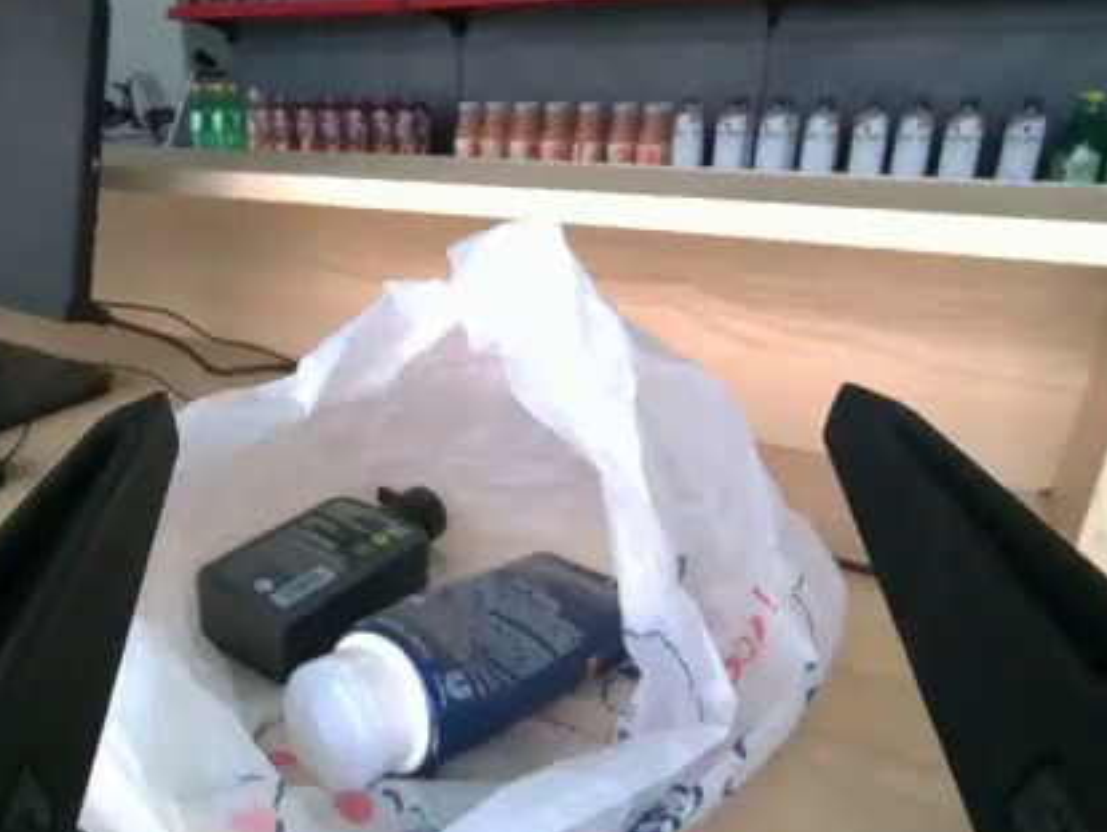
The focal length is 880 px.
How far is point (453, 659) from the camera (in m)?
0.337
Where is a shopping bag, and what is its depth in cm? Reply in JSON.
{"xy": [597, 429], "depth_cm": 32.8}
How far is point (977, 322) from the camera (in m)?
0.495
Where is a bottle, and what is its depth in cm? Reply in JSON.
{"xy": [455, 664], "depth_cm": 33.6}
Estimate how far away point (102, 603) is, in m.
0.092
